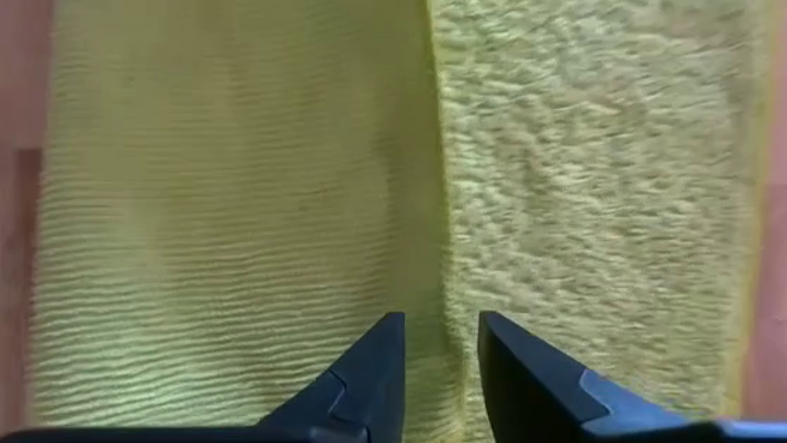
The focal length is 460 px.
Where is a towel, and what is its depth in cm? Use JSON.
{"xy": [287, 195], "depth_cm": 12.1}
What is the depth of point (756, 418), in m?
0.13
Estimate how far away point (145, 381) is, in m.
0.11
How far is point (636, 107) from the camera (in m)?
0.13
